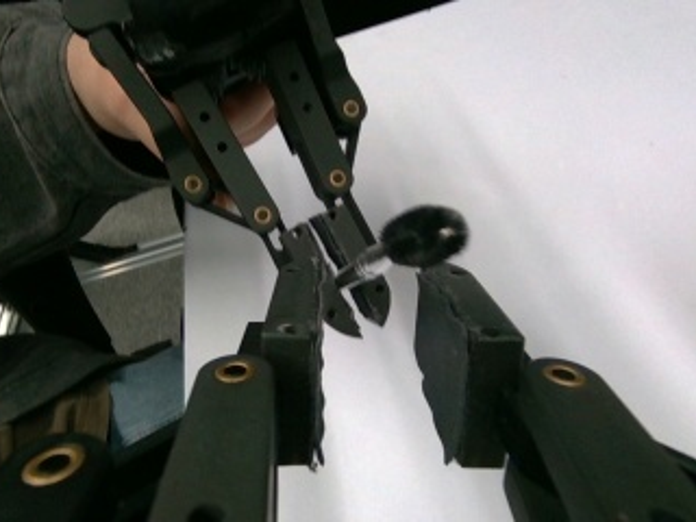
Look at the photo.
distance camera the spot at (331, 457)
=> 215 mm
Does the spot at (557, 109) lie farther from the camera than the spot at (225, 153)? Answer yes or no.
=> yes
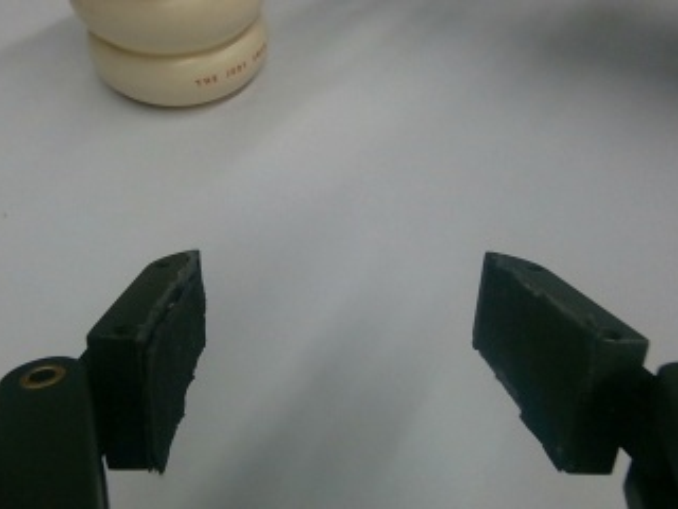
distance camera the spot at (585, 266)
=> 228 mm
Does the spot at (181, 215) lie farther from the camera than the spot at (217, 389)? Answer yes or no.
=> yes
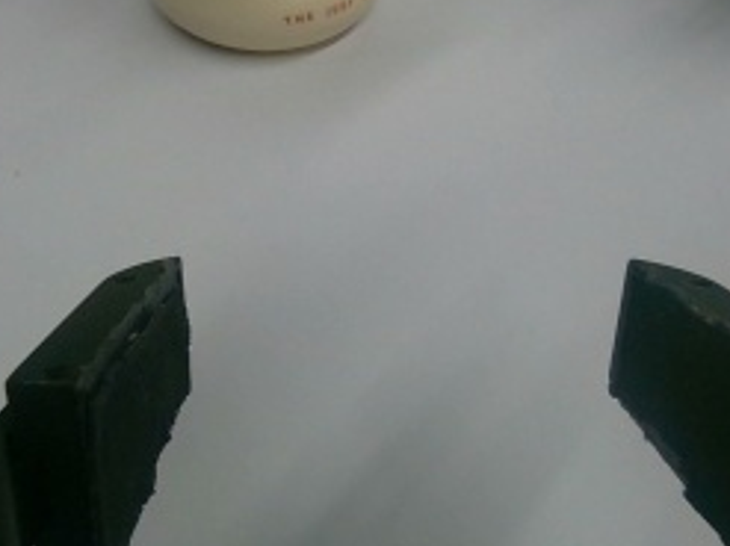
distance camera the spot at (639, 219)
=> 234 mm
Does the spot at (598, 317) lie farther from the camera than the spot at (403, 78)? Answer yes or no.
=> no
